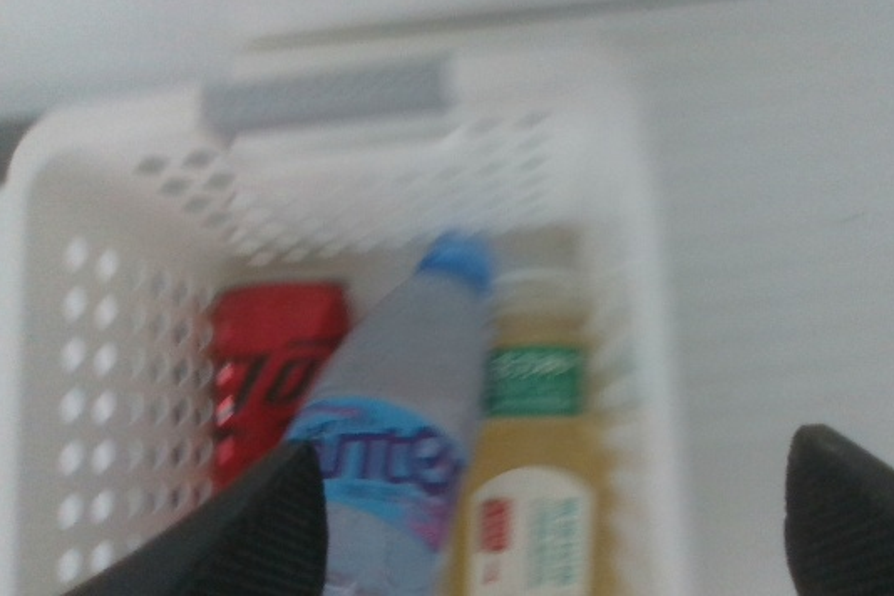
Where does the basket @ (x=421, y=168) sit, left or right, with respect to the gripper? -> Left
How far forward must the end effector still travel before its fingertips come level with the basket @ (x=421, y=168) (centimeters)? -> 15.6 cm
